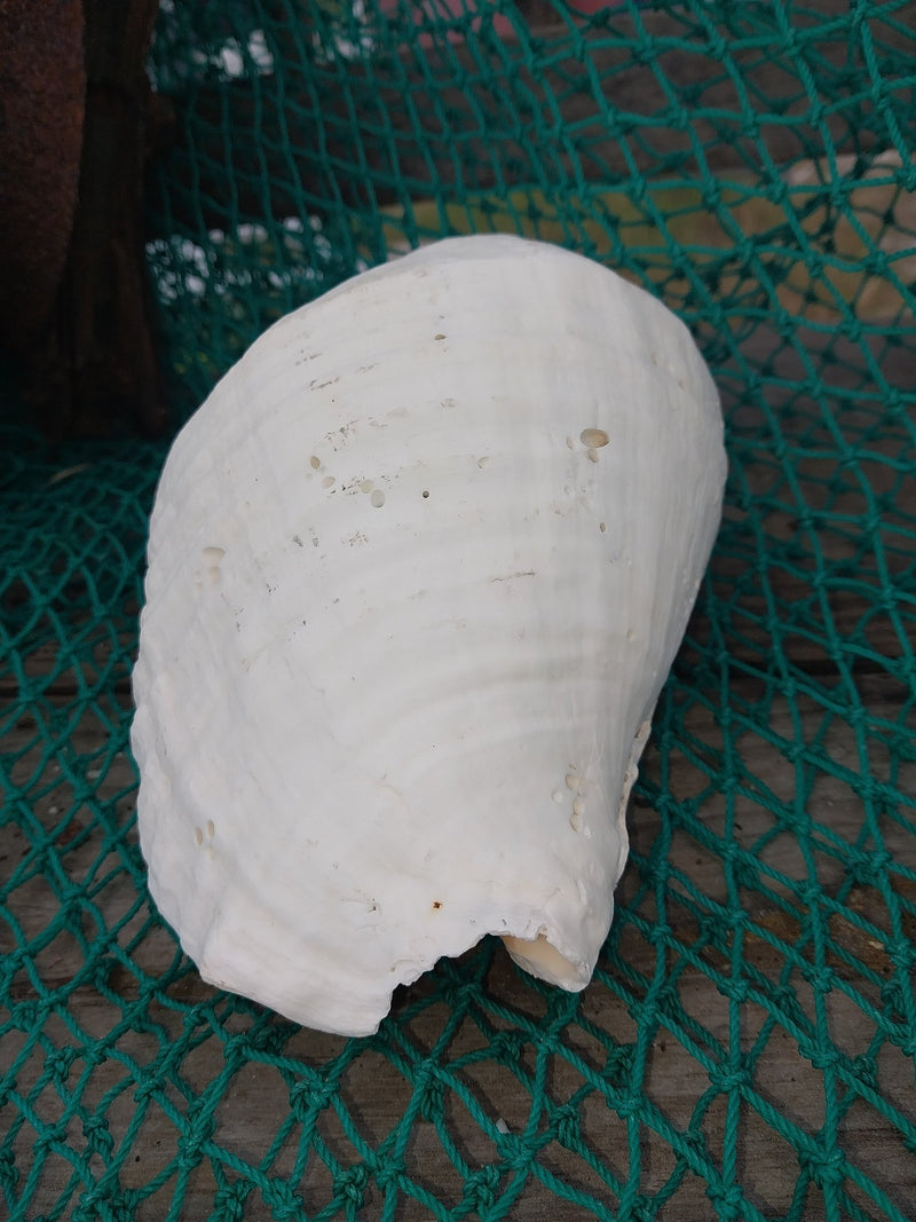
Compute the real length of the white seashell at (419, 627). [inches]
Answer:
~6.3 inches
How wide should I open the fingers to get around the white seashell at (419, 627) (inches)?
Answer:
~4.1 inches
